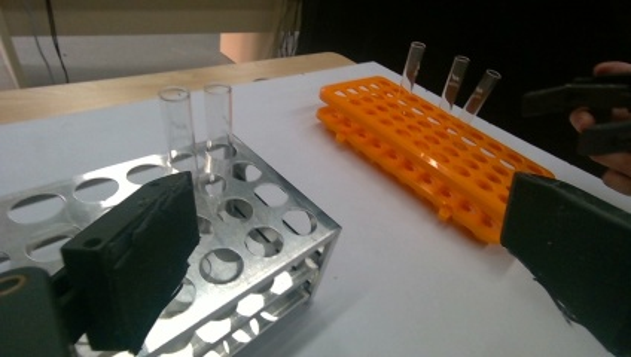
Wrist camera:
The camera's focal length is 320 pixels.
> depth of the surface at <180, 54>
2080 mm.
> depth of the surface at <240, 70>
522 mm.
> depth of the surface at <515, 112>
1008 mm.
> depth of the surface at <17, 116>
322 mm.
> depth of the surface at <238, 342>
173 mm.
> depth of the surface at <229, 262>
141 mm.
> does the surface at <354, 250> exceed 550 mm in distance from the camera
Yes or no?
No.
